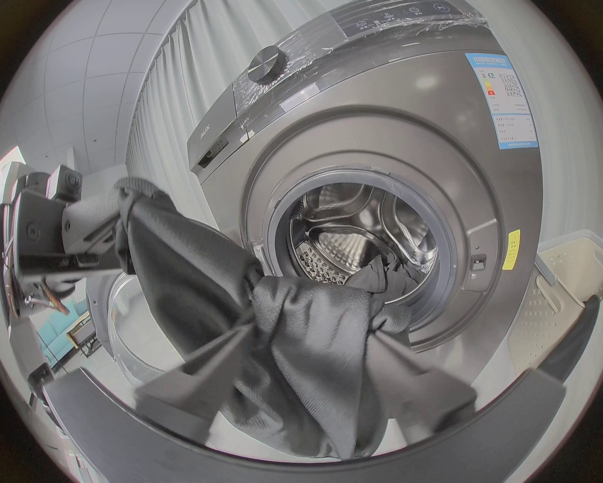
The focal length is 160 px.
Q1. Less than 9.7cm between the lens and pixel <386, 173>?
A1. no

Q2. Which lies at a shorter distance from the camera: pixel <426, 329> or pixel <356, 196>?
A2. pixel <426, 329>

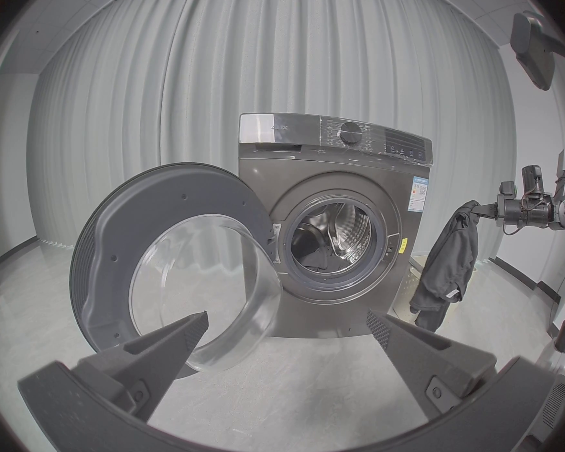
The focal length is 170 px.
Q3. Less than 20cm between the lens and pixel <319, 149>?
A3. no

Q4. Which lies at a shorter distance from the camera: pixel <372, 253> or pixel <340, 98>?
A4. pixel <372, 253>

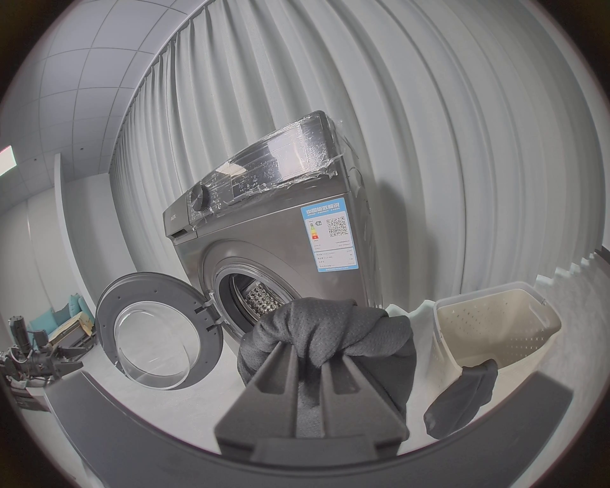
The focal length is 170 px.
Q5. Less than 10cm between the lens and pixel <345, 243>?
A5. no

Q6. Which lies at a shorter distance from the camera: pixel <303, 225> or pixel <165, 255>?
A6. pixel <303, 225>

